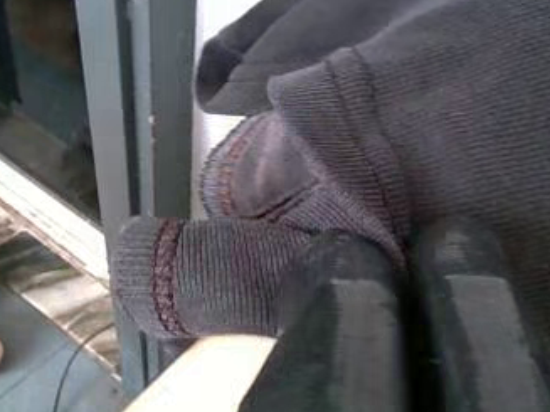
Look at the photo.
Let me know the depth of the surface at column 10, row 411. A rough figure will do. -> The surface at column 10, row 411 sits about 48 inches away.
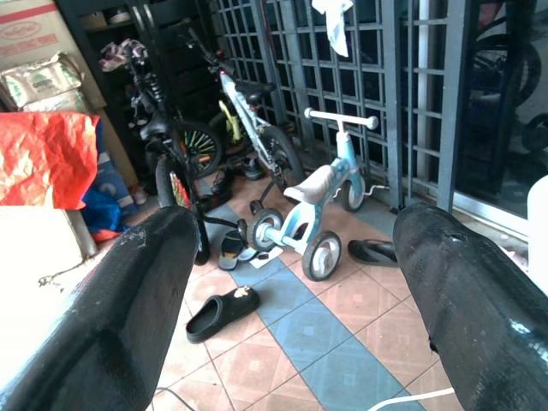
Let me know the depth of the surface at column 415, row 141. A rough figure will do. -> The surface at column 415, row 141 sits about 49 inches away.
